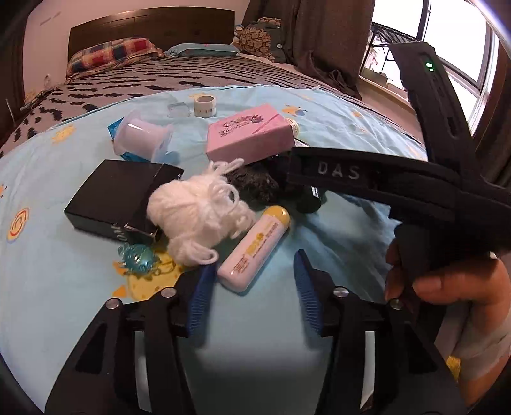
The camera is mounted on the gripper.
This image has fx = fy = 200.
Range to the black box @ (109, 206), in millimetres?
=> 111 millimetres
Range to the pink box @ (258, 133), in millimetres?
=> 154 millimetres
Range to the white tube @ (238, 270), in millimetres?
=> 103 millimetres
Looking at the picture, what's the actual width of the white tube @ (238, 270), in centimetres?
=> 1.8 centimetres
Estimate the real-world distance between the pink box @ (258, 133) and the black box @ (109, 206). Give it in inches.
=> 5.1 inches
